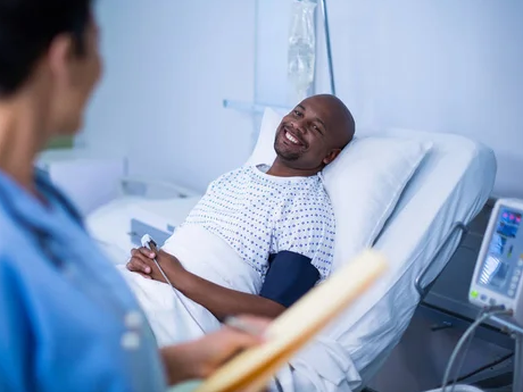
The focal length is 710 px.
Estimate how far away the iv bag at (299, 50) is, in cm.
232.0
